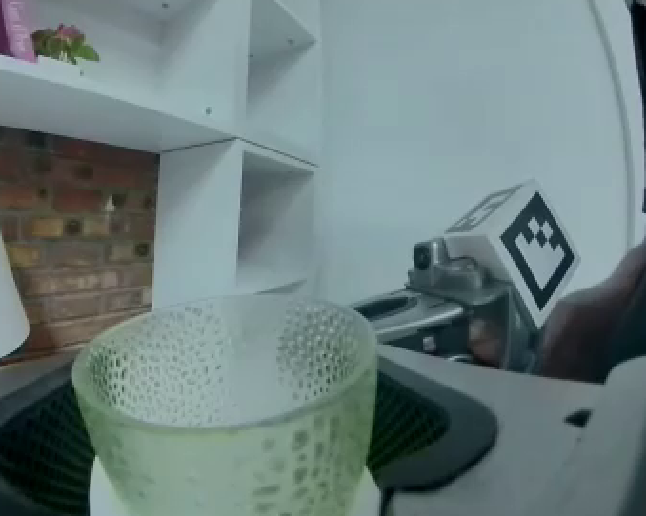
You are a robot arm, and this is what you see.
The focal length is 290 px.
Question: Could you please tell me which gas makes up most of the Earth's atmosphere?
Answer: Nitrogen makes up most of the Earth's atmosphere.

Question: If you stretched a string from the spot at pixel x=296, y=54 straight to the green cup seen at x=225, y=446, how long would it be in centimeters? Leave out the unit.
Answer: 78.4

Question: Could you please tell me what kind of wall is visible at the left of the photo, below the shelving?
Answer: It is a brick wall with reddish-brown bricks.

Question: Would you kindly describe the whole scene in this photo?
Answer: A translucent green cup with a textured pattern is in the foreground, with a black mesh-like object around it. Behind it are white shelves holding a plant with pinkish flowers, along with a patch of brick wall. On the right, a metallic device carries a white block with black-and-white square markers, in front of a pale wall.

Question: Along the viewing direction, how far away is the green cup seen at x=225, y=446 in centimeters? Leave out the unit.
Answer: 5.3

